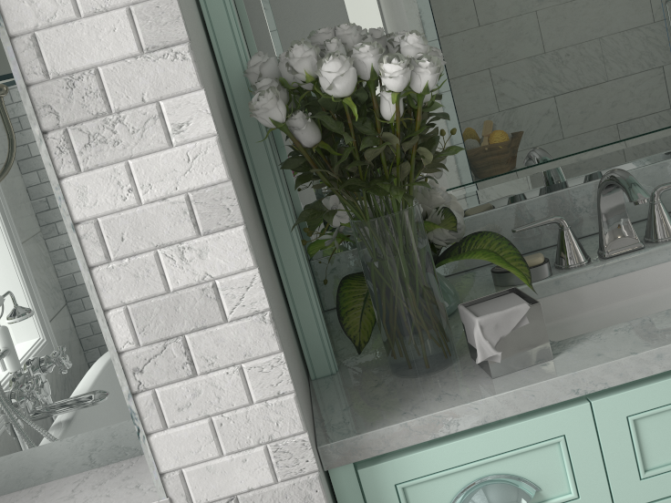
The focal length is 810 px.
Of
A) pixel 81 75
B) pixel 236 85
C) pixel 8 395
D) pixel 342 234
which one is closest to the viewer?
pixel 81 75

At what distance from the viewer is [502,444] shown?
4.43 feet

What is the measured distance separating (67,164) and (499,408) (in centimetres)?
77

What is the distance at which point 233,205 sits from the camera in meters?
1.16

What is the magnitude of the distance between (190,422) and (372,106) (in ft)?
2.09

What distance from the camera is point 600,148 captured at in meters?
1.98

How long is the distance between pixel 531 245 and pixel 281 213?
772 millimetres

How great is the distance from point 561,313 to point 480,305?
453 millimetres

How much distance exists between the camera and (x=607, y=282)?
182 centimetres

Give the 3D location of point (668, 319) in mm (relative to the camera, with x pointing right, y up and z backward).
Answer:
(586, -119, -1425)

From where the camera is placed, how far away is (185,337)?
3.93 ft

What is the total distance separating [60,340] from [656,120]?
1483mm

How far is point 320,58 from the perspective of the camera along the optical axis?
1290mm

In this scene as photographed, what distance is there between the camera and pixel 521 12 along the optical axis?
75.1 inches

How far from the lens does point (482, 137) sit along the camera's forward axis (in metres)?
1.97

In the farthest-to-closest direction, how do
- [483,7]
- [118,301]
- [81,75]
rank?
1. [483,7]
2. [118,301]
3. [81,75]

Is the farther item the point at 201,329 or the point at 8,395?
the point at 8,395

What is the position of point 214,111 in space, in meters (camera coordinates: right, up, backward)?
(-0.18, 0.21, -1.19)

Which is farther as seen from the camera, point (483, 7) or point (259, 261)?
point (483, 7)

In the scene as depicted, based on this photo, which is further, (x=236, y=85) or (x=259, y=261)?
(x=236, y=85)

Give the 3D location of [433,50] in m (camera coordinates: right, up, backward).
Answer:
(0.18, 0.36, -1.43)

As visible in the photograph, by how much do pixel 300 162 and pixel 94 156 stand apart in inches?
14.8

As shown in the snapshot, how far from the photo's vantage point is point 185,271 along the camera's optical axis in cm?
117
